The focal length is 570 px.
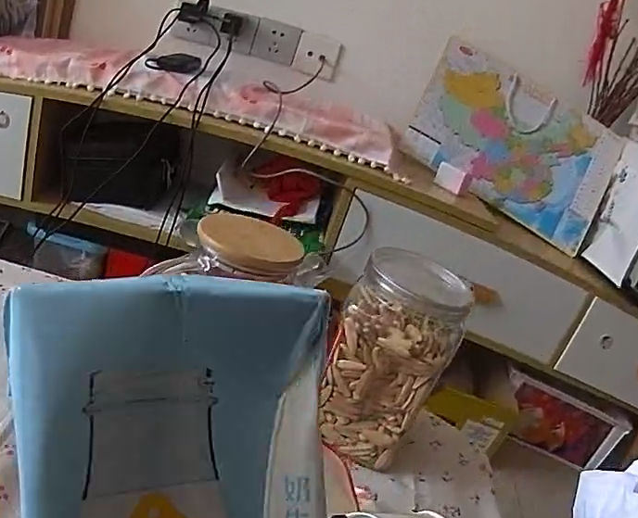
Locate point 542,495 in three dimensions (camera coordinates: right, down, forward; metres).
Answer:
(0.469, 0.436, 1.019)

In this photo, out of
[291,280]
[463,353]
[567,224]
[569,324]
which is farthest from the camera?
[463,353]

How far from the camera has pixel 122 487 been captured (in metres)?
0.074

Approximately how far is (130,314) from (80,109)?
0.996m

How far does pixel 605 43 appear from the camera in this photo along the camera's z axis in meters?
1.016

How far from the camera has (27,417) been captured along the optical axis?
0.237ft

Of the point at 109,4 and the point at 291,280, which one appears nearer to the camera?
the point at 291,280

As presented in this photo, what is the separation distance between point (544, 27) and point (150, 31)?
31.79 inches

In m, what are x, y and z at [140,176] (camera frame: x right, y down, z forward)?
(-0.311, -0.156, 0.989)

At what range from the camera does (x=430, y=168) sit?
1.108 metres

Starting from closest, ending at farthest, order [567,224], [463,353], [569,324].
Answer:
[569,324] < [567,224] < [463,353]

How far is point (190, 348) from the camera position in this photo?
8.5 cm

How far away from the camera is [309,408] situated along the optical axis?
92 mm

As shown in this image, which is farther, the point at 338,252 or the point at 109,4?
the point at 109,4

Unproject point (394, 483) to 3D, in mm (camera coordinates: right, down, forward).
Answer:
(64, 171, 422)

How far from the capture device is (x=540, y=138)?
1091mm

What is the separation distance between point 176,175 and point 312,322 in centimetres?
99.8

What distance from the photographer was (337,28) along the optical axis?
1.106 m

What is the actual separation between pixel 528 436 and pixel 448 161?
0.590 m

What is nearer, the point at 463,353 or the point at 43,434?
the point at 43,434

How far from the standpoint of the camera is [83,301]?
0.263 feet

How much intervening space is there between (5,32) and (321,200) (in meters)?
0.792

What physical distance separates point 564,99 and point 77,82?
0.941 m
